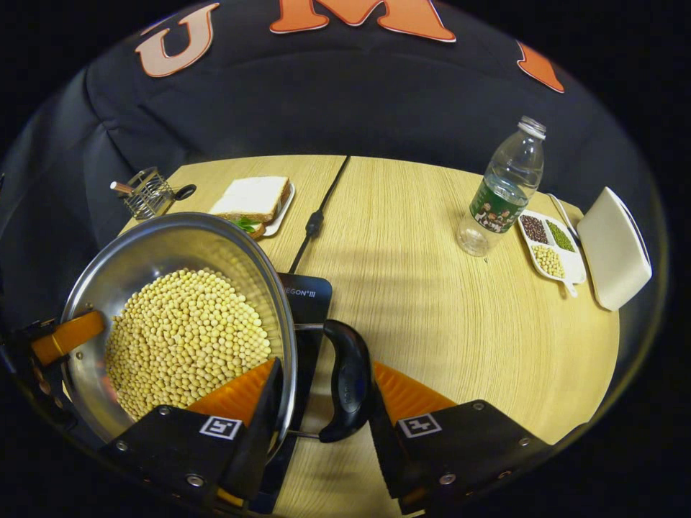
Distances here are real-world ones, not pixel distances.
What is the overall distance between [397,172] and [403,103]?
0.190 m

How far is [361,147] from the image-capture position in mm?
516

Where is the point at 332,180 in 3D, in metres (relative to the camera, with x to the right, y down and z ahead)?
(-0.021, -0.174, 0.426)

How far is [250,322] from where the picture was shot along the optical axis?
0.185m

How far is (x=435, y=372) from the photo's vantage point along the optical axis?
21.8 cm

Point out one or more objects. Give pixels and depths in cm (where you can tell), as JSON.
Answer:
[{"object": "flat black induction cooktop", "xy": [309, 296]}, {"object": "light wood table", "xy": [432, 316], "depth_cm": 26.2}, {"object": "white plate", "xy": [277, 221]}, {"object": "clear plastic water bottle", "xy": [500, 193]}]

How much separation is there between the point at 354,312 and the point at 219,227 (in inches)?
7.13

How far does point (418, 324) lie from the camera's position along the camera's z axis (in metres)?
0.256

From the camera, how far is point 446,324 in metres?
0.254

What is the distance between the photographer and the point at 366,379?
10.9cm

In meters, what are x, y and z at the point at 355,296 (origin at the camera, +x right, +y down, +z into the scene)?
(0.013, 0.052, 0.280)

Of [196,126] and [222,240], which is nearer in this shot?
[222,240]

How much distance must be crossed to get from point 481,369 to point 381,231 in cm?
26.4

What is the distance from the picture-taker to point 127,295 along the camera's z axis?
0.179m

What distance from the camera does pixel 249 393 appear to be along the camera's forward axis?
3.67 inches

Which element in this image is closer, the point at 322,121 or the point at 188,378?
the point at 188,378

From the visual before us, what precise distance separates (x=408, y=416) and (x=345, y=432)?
4.1cm

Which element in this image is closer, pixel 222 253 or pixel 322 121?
pixel 222 253
